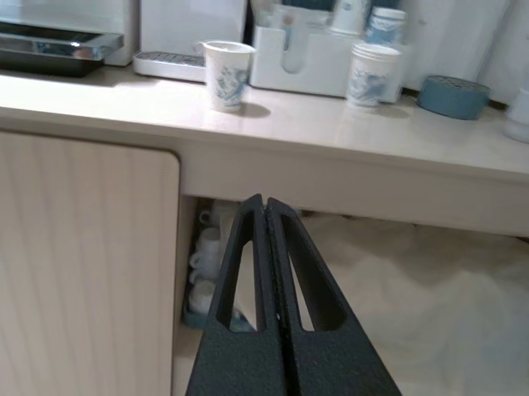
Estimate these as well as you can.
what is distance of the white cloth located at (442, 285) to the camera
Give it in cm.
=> roughly 81.0 centimetres
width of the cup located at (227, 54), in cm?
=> roughly 6.2 centimetres
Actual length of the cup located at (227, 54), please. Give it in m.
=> roughly 0.109 metres
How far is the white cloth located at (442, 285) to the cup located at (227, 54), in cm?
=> roughly 61.3 centimetres
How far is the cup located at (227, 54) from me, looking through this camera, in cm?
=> roughly 56.2 centimetres
